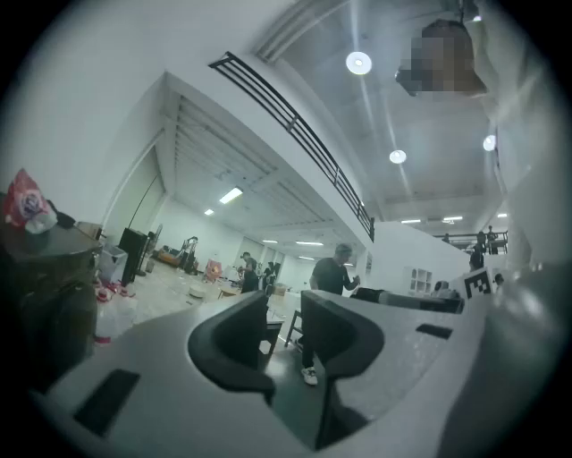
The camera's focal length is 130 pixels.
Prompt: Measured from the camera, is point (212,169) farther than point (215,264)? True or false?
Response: False.

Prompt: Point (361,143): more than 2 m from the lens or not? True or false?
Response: True.

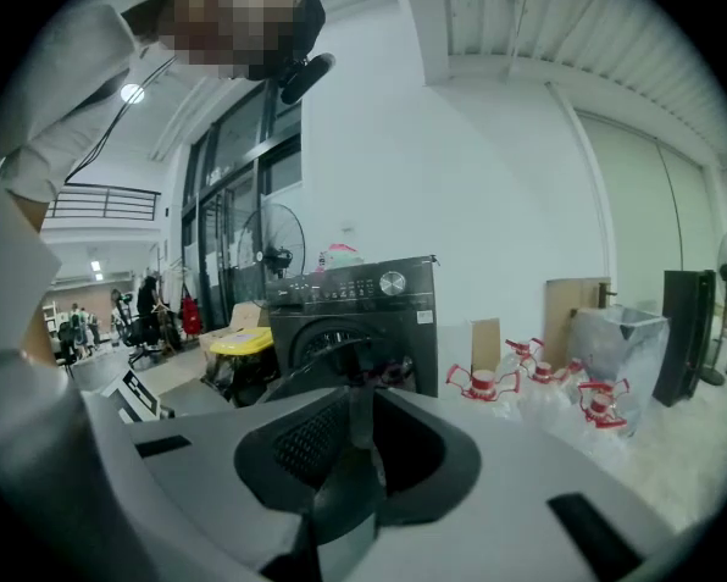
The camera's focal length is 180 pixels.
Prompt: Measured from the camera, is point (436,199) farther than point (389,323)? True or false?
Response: True.

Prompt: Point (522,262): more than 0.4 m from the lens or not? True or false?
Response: True.

